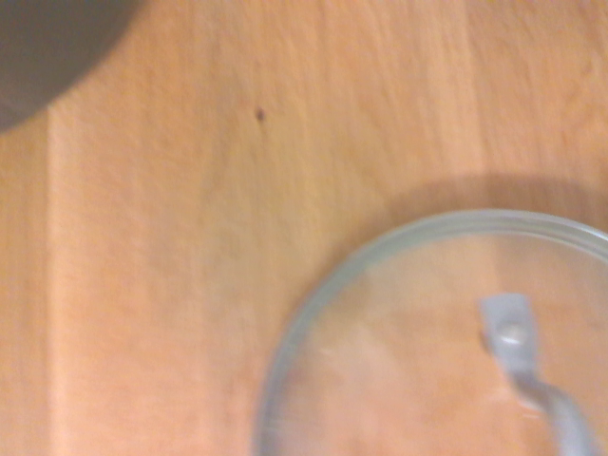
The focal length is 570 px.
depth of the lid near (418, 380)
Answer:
~19.4 cm
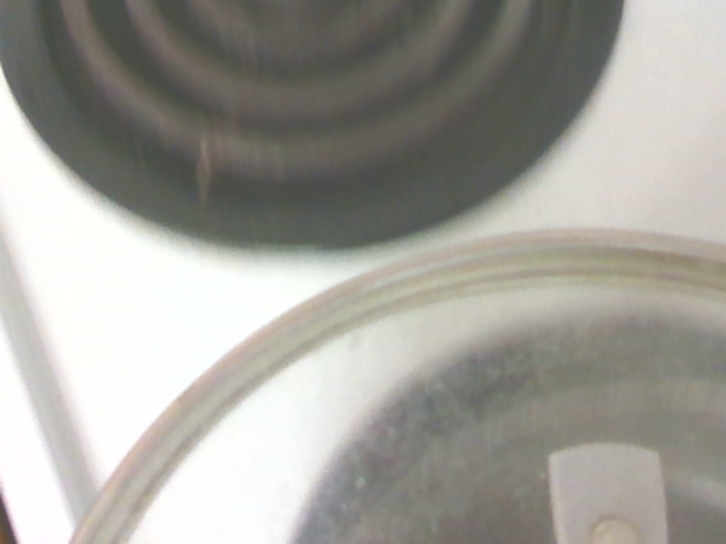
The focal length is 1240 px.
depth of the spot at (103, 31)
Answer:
~35.3 cm
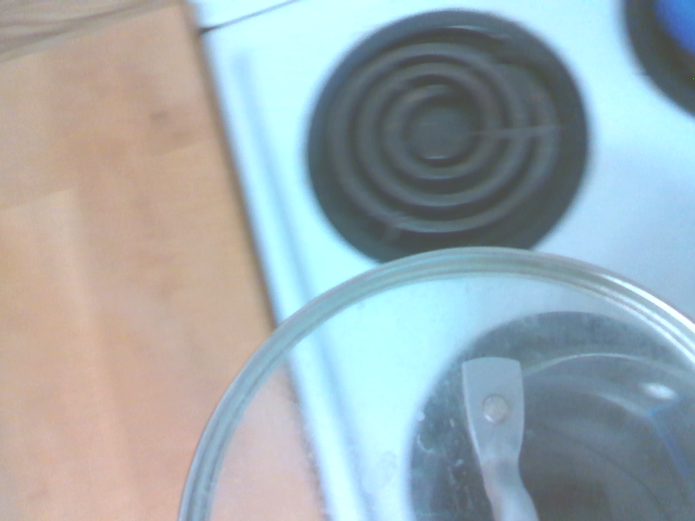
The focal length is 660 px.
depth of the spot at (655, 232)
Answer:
~40.2 cm
